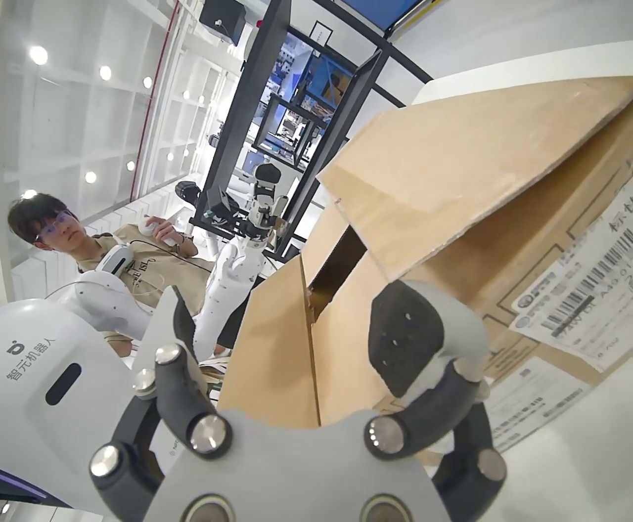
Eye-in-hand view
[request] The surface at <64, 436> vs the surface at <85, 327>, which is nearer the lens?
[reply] surface at <64, 436>
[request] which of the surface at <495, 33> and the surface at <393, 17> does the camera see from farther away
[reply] surface at <393, 17>
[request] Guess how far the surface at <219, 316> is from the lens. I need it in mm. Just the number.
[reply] 667
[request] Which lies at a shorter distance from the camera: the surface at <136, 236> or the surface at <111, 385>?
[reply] surface at <111, 385>
